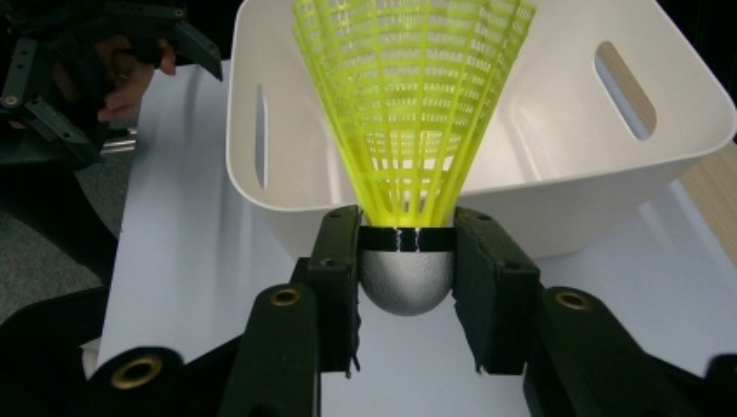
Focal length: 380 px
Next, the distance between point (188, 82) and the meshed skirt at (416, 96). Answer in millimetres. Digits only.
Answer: 411
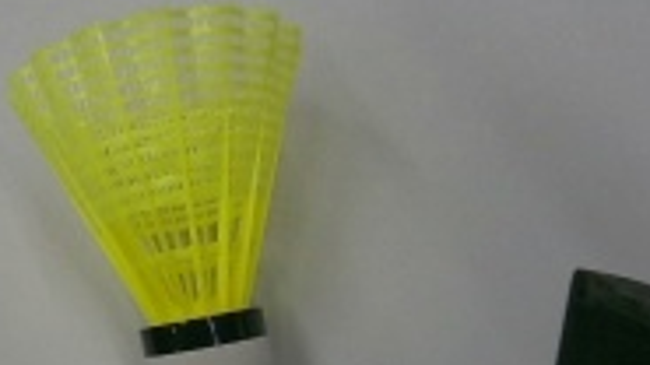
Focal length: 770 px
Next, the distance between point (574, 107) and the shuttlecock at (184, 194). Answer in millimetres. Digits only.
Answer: 101
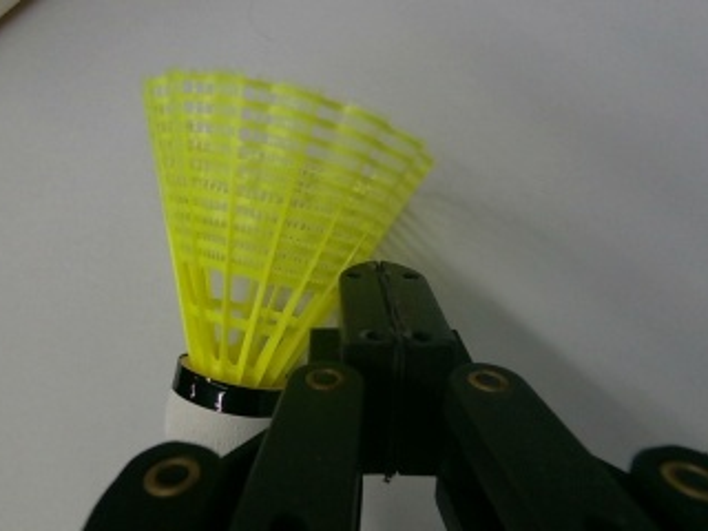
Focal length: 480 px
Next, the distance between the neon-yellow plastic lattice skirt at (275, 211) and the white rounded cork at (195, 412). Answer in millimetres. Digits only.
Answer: 40
